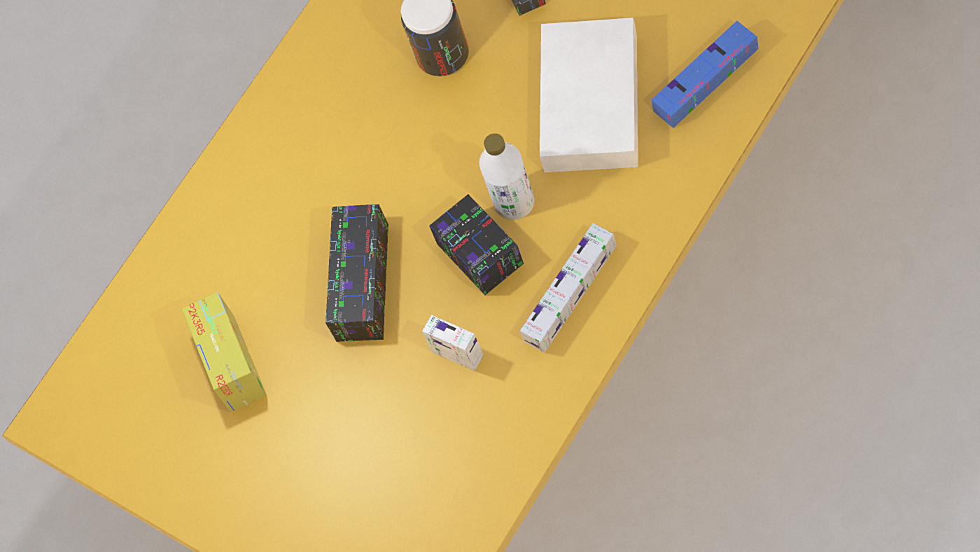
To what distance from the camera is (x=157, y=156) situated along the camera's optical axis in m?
4.15

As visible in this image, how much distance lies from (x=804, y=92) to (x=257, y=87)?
1.10m

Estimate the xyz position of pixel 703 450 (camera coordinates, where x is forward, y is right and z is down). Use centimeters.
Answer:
(371.5, 37.3, 30.3)

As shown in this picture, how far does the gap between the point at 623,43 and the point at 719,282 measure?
689mm

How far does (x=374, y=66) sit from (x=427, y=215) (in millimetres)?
289

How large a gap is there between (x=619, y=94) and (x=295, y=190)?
1.743 ft

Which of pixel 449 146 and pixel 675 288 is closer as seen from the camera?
pixel 449 146

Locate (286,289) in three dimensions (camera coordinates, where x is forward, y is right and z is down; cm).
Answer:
(328.1, -31.3, 2.1)

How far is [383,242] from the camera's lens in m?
3.26

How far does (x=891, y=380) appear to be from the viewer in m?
3.71

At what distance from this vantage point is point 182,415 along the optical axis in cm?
322.1

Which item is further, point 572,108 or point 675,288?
point 675,288

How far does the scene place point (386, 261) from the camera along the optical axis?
10.714 feet

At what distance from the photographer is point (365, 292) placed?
3.17 m

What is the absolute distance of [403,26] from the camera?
10.820 feet

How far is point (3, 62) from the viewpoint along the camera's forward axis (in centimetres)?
429.7

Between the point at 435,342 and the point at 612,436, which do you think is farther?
the point at 612,436
